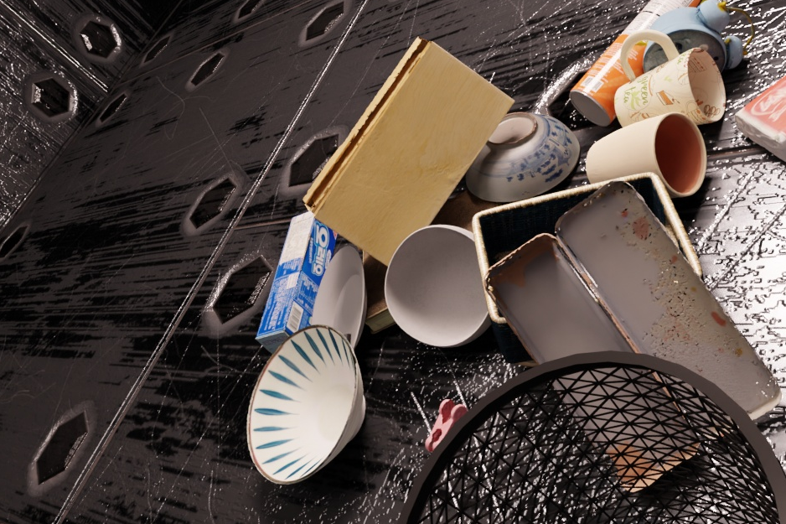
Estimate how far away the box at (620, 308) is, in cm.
62.1
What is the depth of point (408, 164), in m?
0.864
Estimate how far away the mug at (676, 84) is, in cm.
84.5
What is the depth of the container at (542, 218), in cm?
72.6
